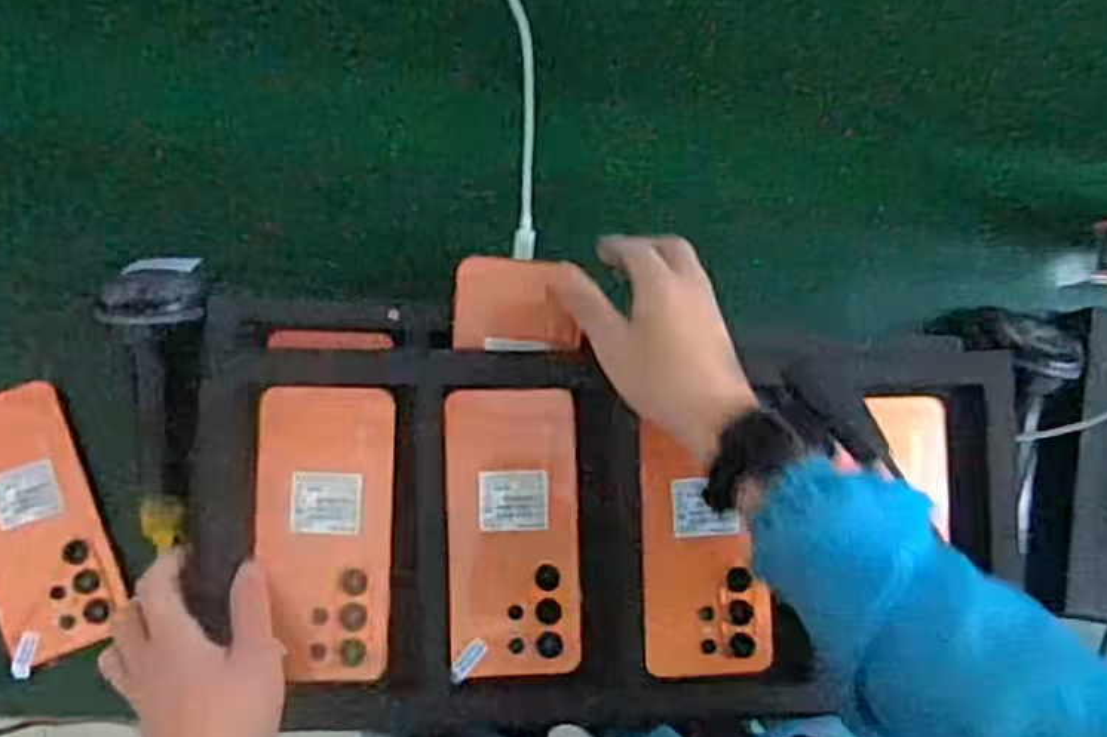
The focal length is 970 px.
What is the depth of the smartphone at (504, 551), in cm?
57.7
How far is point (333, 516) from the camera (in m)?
0.556
